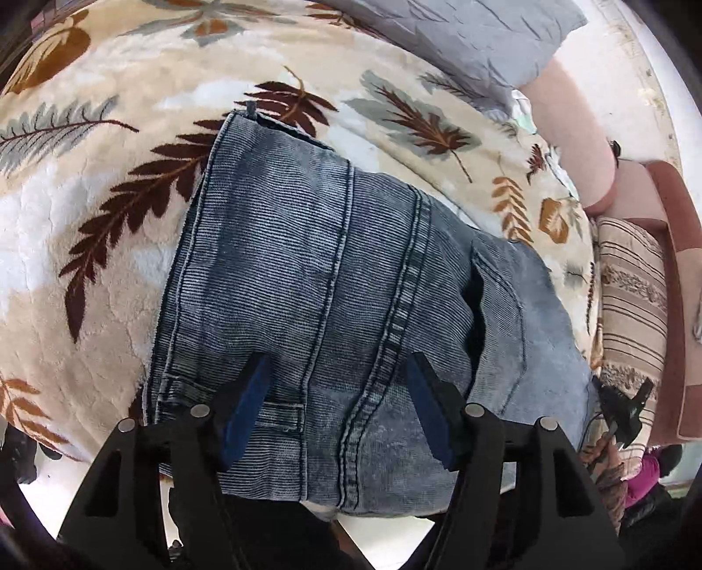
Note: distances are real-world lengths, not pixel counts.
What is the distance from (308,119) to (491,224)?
0.677ft

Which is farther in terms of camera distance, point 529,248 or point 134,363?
point 529,248

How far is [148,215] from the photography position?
0.11 metres

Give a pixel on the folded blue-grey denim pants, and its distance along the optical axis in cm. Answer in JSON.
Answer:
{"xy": [333, 280], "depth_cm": 11.6}

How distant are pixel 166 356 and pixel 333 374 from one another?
0.245ft

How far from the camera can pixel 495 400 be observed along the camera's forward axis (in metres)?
0.17

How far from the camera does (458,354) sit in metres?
0.14

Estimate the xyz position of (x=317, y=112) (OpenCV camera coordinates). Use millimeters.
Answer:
(-15, -130, 170)

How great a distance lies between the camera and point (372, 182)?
4.97 inches

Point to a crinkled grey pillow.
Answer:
(461, 39)

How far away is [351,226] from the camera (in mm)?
119

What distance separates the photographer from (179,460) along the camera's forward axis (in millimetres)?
49

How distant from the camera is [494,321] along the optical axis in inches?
6.22

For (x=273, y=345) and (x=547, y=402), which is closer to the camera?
(x=273, y=345)

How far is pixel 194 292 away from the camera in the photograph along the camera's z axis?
9.9 centimetres

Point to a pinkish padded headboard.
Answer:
(570, 127)

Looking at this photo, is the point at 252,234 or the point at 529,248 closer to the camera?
the point at 252,234

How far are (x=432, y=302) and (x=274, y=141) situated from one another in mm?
111

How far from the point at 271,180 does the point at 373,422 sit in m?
0.12

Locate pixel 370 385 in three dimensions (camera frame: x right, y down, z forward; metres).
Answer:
(0.016, 0.047, 0.122)
